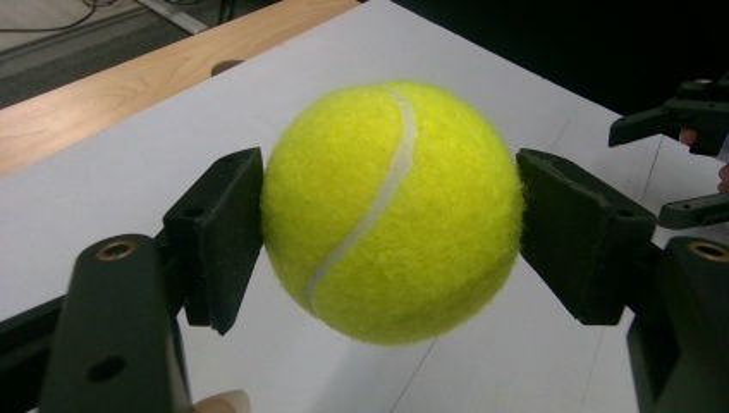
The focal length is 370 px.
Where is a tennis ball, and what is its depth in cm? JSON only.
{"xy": [391, 210], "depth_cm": 6.9}
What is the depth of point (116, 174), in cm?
27.4
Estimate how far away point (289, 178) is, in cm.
7.7
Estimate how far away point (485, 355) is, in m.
0.236
